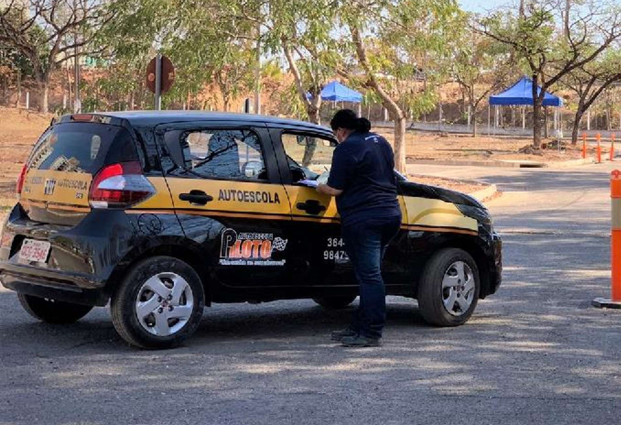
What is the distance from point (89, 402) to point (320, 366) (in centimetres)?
165

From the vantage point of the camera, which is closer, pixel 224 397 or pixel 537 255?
pixel 224 397

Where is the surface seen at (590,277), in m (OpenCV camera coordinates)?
(2.93, 0.68, 11.55)

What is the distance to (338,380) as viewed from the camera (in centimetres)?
662

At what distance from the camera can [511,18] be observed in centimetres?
4594

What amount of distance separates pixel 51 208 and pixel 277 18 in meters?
14.0

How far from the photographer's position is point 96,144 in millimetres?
7516

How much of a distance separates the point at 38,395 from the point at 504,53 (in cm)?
4411

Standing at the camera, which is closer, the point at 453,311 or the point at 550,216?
the point at 453,311

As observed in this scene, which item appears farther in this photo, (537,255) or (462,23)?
(462,23)

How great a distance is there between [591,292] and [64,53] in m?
58.0

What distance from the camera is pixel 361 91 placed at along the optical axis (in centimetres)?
2555

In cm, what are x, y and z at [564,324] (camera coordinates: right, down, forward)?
(201, 89, 873)

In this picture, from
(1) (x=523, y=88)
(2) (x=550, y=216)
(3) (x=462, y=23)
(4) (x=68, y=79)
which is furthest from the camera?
(4) (x=68, y=79)

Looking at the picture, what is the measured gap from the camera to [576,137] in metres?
52.8

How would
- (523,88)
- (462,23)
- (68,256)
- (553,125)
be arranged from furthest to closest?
(553,125)
(523,88)
(462,23)
(68,256)

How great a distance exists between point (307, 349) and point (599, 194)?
18604 millimetres

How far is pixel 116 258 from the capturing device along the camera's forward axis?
7145mm

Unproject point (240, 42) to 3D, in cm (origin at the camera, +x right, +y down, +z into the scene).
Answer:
(-147, -358, 2327)

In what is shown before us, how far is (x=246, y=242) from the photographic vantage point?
25.1 ft

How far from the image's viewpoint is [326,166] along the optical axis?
8375mm

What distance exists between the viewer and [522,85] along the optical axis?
5372 cm

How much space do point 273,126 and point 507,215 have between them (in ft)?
40.4
